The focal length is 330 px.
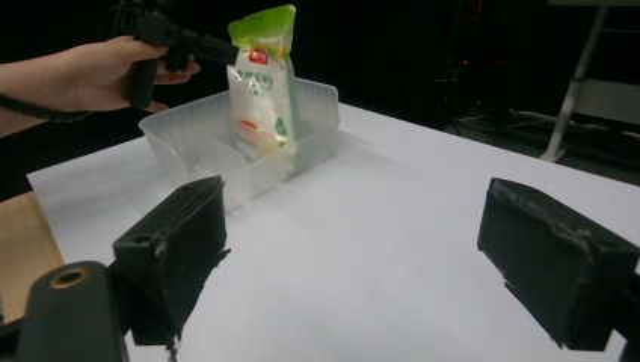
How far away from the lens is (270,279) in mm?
298

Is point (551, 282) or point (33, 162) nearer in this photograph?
point (551, 282)

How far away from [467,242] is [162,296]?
31.2 cm

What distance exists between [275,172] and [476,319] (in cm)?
26.1

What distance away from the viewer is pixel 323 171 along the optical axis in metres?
0.448

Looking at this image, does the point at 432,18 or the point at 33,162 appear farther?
the point at 432,18

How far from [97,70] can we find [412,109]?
1.563 metres

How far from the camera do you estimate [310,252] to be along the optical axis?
323mm

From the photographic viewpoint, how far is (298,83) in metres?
0.500

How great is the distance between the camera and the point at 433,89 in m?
1.732

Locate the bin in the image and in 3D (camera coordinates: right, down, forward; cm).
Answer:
(196, 136), at (-16.9, -6.1, 45.2)

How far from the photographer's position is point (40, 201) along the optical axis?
43.2 cm

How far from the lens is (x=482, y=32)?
1.884m

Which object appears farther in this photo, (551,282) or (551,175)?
(551,175)

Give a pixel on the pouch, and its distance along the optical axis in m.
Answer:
[264, 91], 0.428 m

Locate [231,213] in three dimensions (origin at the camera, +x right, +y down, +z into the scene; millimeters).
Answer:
(-103, 38, 384)

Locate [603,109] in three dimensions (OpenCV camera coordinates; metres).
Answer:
(1.197, -0.301, 1.375)

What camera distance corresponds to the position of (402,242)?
326 mm

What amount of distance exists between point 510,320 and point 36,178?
0.623 m
